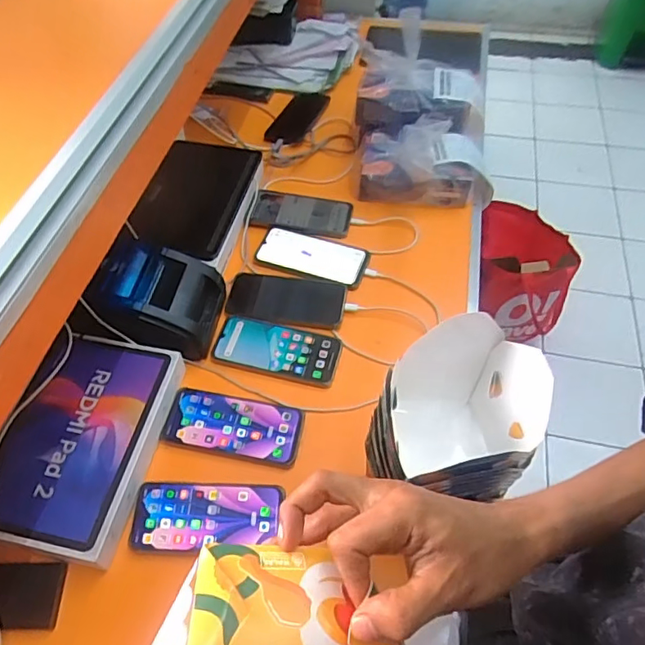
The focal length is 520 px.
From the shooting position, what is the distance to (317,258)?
0.820 m

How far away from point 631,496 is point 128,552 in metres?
0.475

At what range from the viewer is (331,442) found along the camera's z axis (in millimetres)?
645

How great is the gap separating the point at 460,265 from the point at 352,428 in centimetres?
49.8

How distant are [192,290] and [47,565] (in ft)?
1.231

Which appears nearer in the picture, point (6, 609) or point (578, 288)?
point (6, 609)

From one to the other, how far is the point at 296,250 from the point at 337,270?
0.074 meters

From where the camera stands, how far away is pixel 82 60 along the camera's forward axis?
1133mm

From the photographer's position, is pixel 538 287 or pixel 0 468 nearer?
pixel 0 468

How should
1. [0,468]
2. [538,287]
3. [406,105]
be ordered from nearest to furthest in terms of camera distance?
[0,468], [406,105], [538,287]

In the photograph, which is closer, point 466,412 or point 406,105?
point 466,412

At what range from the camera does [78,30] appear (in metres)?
1.059

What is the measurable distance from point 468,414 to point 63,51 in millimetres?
1113

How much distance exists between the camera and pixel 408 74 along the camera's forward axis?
920 millimetres

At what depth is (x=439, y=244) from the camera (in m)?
0.957

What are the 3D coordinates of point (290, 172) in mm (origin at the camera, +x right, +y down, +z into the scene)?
(-61, -272, 961)

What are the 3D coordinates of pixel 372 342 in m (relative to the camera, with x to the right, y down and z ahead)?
(0.068, 0.029, 0.736)

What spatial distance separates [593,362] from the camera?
189.1 centimetres

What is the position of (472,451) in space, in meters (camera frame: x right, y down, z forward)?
(0.139, 0.123, 0.494)

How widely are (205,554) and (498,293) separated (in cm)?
146.1

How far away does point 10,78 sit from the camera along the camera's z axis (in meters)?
1.076

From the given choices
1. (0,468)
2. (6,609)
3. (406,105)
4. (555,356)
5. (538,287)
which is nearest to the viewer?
(6,609)

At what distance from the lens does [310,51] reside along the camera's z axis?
1.205 m
